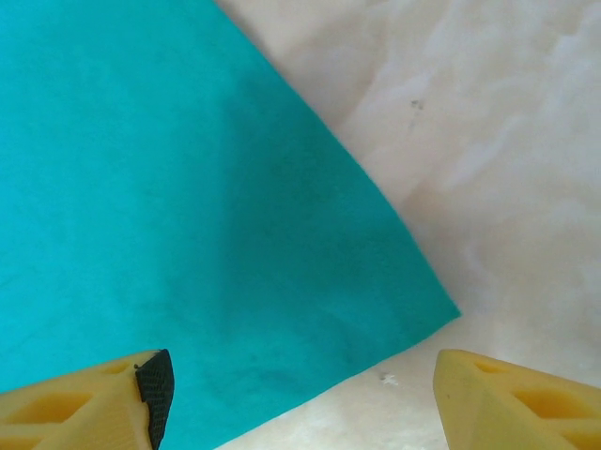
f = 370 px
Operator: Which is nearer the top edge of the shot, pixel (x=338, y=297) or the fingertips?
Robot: pixel (x=338, y=297)
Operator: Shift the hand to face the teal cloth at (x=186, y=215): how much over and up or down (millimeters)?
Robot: left by 44 millimetres / up by 15 millimetres
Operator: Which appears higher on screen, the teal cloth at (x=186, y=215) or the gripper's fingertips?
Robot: the teal cloth at (x=186, y=215)
